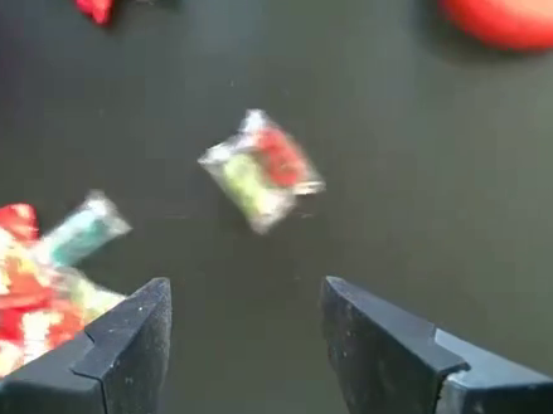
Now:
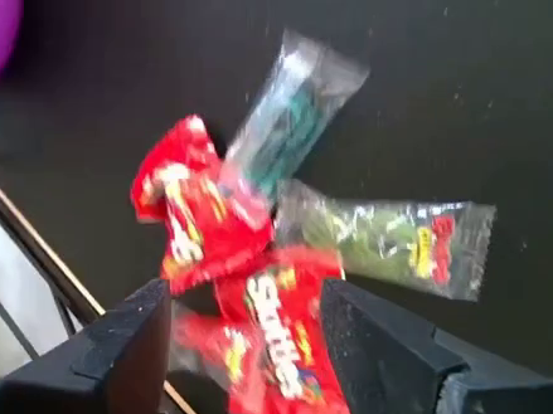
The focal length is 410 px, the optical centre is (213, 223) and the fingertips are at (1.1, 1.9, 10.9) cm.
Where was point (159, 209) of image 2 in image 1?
out of view
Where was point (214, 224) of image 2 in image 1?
[17, 276]
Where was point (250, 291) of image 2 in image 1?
[23, 320]
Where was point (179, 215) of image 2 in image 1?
out of view
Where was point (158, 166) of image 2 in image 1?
out of view
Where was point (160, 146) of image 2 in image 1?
out of view
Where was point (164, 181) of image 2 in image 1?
out of view
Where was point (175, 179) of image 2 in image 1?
out of view
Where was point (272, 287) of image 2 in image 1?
[41, 321]
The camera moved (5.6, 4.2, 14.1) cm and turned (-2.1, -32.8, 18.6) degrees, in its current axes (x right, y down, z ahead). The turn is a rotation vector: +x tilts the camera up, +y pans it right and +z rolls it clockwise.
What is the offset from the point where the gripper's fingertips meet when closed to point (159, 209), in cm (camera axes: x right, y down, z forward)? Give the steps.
In image 1: out of view, so can't triangulate
Depth: about 20.9 cm
Right of the camera = (x - centre x) * depth / focal length = (159 - 213) * 20.9 / 410 = -2.8 cm
Down from the camera = (y - centre y) * depth / focal length = (209 - 223) * 20.9 / 410 = -0.7 cm
From the fingertips = (right, down, depth) - fingertips = (-2.8, -0.7, 20.9) - (1.1, 1.9, 10.9) = (-3.9, -2.6, 10.0) cm
Between the fingers? no
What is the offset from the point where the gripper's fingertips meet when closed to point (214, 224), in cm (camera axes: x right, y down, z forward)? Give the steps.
In image 1: (17, 276)
Lens distortion: small
With the camera's turn undone = (17, 276) rotated by (2.1, 32.8, -18.6) degrees = (284, 275)
Disparity in x = 284 - 214 = 70 px
Pixels from centre = 284 - 213 = 71 px
Depth = (focal length * move right - pixels from centre * move ahead) / disparity = (410 * 5.6 - 71 * 14.1) / 70 = (2296 - 1001.1) / 70 = 1294.9 / 70 = 18.5 cm
Right of the camera = (x - centre x) * depth / focal length = (214 - 213) * 18.5 / 410 = 0.0 cm
Down from the camera = (y - centre y) * depth / focal length = (224 - 223) * 18.5 / 410 = 0.0 cm
From the fingertips = (right, down, depth) - fingertips = (0.0, 0.0, 18.5) - (1.1, 1.9, 10.9) = (-1.1, -1.9, 7.6) cm
Between the fingers? no
